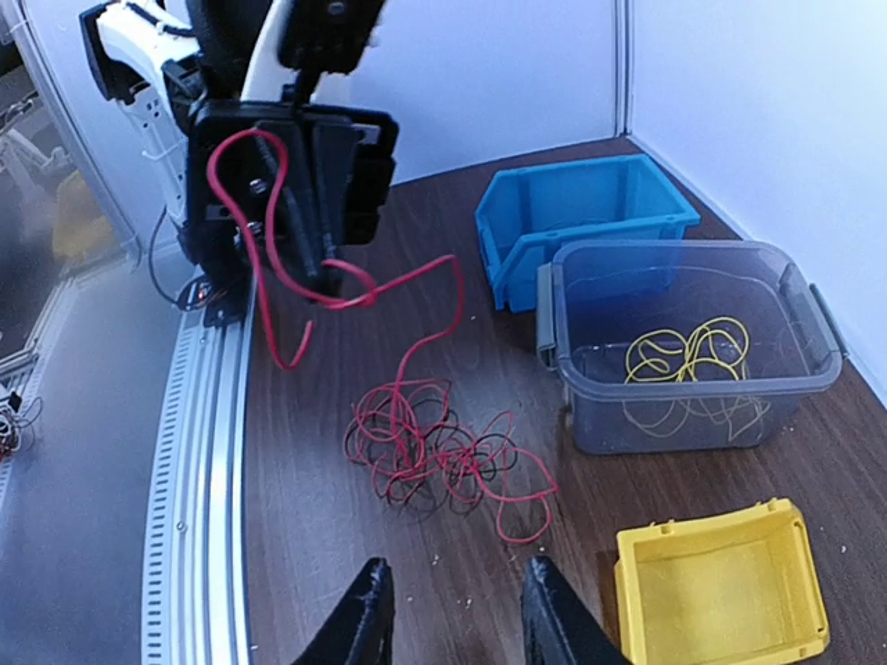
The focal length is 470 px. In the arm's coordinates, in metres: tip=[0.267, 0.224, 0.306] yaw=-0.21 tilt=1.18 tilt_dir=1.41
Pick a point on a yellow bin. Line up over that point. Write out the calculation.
Yellow bin: pixel (718, 589)
Where the gripper would land: (501, 659)
Gap right in the image ≈ 0.185 m
Gap up in the image ≈ 0.030 m
Image right, in the arm's axes = (cos(yaw), sin(yaw)) = (cos(-0.21), sin(-0.21)) = (0.978, -0.208)
Image up, in the arm's axes = (-sin(yaw), cos(yaw)) = (0.208, 0.978)
Move = gap right × image right + gap up × image up = 0.185 × (0.978, -0.208) + 0.030 × (0.208, 0.978) = (0.187, -0.009) m
Goal = tip + move = (0.267, 0.224) + (0.187, -0.009) = (0.454, 0.215) m
Length of the move = √(0.187² + (-0.009)²) = 0.187 m
Lined up to begin with (within 0.02 m)? 0.187 ≥ 0.02, so no
